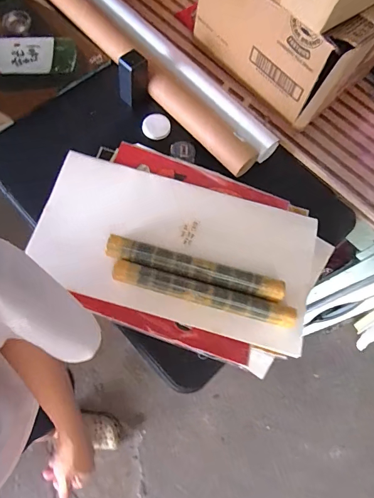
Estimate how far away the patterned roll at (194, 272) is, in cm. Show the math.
Edges: (106, 243), (285, 293)
Physical span: about 38.1 cm
Span in pixels = sqrt((285 - 106)^2 + (293 - 243)^2) = 186 px
Focal length: about 360 px
Depth = focal length * physical span / span in pixels = 360 * 38.1 / 186 = 73.7 cm
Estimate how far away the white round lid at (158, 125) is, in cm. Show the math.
Edges: (141, 126), (171, 126)
Physical span: about 7.6 cm
Span in pixels = 171 - 141 = 30 px
Depth = focal length * physical span / span in pixels = 360 * 7.6 / 30 = 91.2 cm
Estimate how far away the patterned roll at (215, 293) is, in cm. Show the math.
Edges: (112, 268), (295, 319)
Physical span: about 38.3 cm
Span in pixels = sqrt((295 - 112)^2 + (319 - 268)^2) = 190 px
Depth = focal length * physical span / span in pixels = 360 * 38.3 / 190 = 72.6 cm
